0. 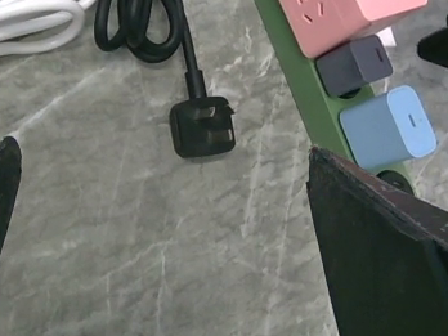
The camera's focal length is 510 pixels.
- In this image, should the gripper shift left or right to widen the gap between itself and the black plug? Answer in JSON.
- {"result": "left"}
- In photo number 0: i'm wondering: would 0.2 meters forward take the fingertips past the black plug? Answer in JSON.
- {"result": true}
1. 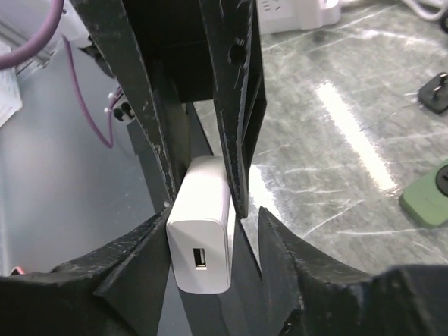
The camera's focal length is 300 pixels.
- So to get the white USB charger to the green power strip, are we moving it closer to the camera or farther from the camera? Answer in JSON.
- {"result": "farther"}
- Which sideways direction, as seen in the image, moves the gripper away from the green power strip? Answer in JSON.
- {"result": "left"}
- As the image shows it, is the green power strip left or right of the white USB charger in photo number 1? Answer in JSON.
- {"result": "right"}
